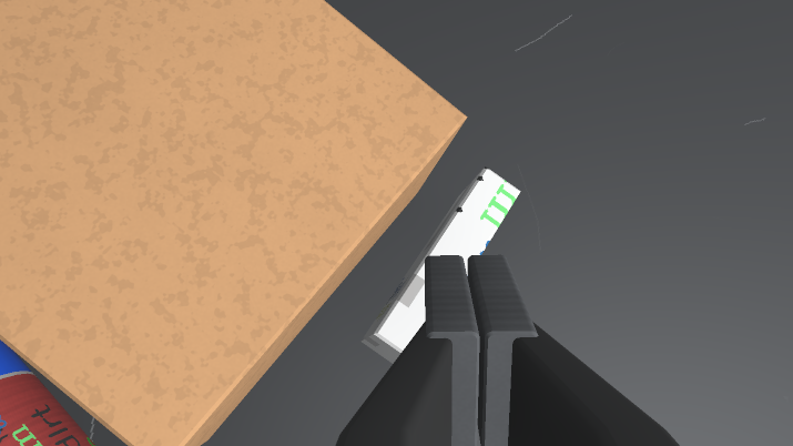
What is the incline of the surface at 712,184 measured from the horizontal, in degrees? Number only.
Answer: 0
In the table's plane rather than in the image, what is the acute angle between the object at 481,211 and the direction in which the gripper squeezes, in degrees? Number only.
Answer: 56
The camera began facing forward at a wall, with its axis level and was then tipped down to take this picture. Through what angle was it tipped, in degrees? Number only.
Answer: 71
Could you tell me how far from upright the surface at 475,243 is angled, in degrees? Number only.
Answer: 90
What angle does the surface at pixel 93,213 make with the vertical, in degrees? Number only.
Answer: 90
